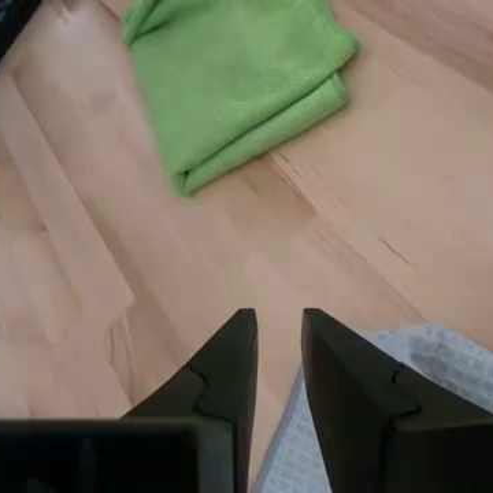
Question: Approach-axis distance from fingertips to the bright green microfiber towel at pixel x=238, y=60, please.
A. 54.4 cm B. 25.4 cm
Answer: B

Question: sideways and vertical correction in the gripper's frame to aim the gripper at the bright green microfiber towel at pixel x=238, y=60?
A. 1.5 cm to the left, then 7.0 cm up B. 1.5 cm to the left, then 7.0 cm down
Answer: A

